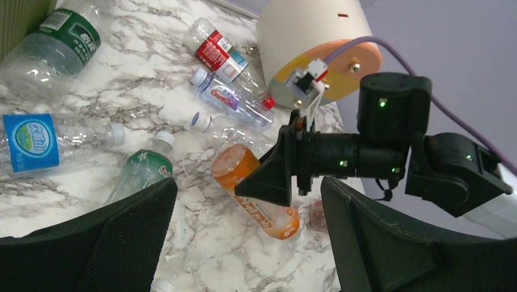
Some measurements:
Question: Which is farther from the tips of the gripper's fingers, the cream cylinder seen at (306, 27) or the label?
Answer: The cream cylinder

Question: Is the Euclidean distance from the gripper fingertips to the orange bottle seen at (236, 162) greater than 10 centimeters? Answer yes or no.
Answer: Yes

